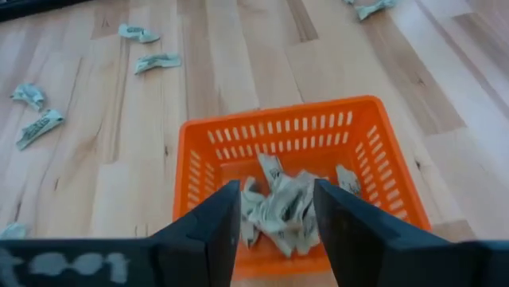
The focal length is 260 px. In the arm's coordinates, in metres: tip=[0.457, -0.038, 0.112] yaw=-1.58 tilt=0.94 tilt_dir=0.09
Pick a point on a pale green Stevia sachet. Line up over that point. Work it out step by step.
Pale green Stevia sachet: pixel (52, 119)
Spot straight below the gripper: (289, 243)
Offset right in the picture ~ -0.259 m
Offset up in the picture ~ 0.143 m
Picture right, in the arm's axes = (cos(yaw), sin(yaw)) = (cos(-1.58), sin(-1.58)) = (-0.009, -1.000)
Picture up, in the arm's axes = (-sin(yaw), cos(yaw)) = (1.000, -0.009)
Move = offset right * picture right + offset up * picture up = -0.259 * (-0.009, -1.000) + 0.143 * (1.000, -0.009) = (0.145, 0.258) m
Target = tip + move = (0.457, -0.038) + (0.145, 0.258) = (0.602, 0.220) m
Distance to move = sqrt(0.145**2 + 0.258**2) = 0.296 m
Already lined up (within 0.02 m)? 0.296 >= 0.02, so no
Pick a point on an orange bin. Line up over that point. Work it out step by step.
Orange bin: pixel (324, 135)
Spot straight below the gripper: (289, 243)
Offset right in the picture ~ 0.036 m
Offset up in the picture ~ 0.084 m
Picture right, in the arm's axes = (cos(yaw), sin(yaw)) = (cos(-1.58), sin(-1.58)) = (-0.009, -1.000)
Picture up, in the arm's axes = (-sin(yaw), cos(yaw)) = (1.000, -0.009)
Move = offset right * picture right + offset up * picture up = 0.036 * (-0.009, -1.000) + 0.084 * (1.000, -0.009) = (0.084, -0.037) m
Target = tip + move = (0.457, -0.038) + (0.084, -0.037) = (0.541, -0.075) m
Distance to move = sqrt(0.084**2 + (-0.037)**2) = 0.092 m
Already lined up (within 0.02 m)? 0.092 >= 0.02, so no
